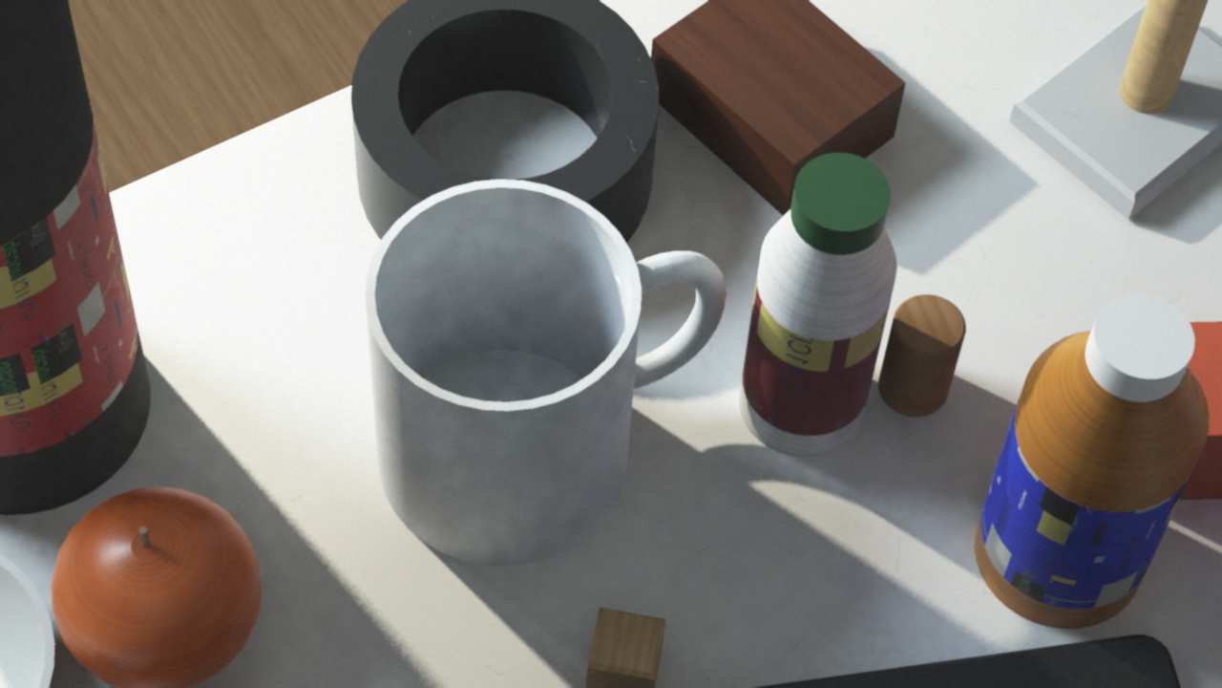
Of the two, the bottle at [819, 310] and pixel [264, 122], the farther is pixel [264, 122].
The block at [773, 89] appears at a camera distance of thirty-eight inches.
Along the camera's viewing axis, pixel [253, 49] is eighty-six inches out.
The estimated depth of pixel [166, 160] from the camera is eighty-four inches.
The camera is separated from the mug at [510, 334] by thirty-six inches.
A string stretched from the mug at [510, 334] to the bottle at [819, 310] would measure five inches.
